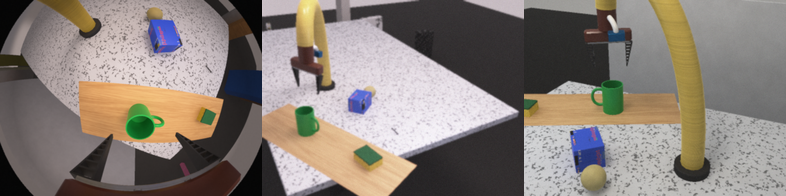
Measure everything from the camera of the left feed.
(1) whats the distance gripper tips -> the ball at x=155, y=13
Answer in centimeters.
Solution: 33.0 centimeters
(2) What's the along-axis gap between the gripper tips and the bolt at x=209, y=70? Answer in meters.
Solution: 0.146 meters
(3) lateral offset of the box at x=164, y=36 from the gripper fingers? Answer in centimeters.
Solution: Right by 6.5 centimeters
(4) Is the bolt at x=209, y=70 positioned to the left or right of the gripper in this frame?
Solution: Right
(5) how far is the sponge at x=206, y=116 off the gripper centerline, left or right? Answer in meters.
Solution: Right by 0.272 meters
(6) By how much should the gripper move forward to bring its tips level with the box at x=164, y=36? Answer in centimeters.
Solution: 9.2 centimeters
